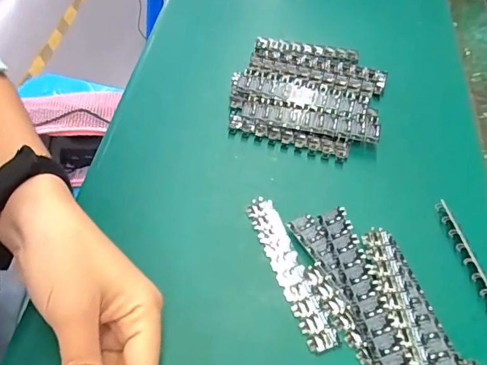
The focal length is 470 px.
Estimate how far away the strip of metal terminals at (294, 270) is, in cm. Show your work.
Opposite edges: (255, 199), (328, 350)
True size: about 11.1 cm
Apparent size = sqrt((328 - 255)^2 + (350 - 199)^2) = 168 px
Depth = focal length * true size / apparent size = 470 * 11.1 / 168 = 31.1 cm
